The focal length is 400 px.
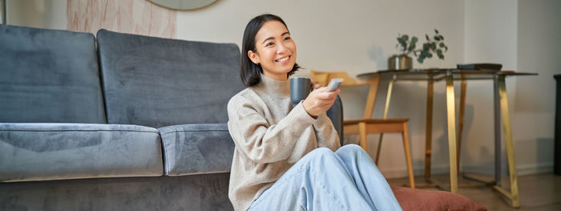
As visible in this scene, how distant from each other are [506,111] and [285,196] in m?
1.82

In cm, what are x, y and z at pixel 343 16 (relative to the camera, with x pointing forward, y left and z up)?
(279, -43, 61)

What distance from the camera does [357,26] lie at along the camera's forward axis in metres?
2.84

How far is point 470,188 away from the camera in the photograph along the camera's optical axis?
8.36 feet

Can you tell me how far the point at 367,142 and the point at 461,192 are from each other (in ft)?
2.30

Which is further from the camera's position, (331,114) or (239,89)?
(239,89)

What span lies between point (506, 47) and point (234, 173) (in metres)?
2.71

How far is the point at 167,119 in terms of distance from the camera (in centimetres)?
178

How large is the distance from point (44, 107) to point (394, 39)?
2.30 m

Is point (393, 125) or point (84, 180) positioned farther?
point (393, 125)

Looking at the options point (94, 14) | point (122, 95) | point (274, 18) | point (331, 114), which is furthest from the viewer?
point (94, 14)

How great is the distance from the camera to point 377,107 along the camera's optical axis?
292cm

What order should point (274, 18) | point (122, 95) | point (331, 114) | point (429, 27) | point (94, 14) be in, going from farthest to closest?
point (429, 27), point (94, 14), point (122, 95), point (331, 114), point (274, 18)

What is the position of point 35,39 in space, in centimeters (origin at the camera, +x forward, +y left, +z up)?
(166, 100, 27)

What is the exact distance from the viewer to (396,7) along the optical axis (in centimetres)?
298

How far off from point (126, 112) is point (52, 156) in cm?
58

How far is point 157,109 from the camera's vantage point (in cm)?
178

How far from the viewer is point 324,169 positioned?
0.88 meters

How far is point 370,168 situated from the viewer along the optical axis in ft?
3.05

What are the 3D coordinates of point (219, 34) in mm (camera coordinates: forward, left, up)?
(2432, 368, 428)

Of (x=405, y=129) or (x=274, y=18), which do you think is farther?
(x=405, y=129)

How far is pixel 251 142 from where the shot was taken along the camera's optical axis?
1005 mm

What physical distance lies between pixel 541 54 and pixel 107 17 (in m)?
3.08
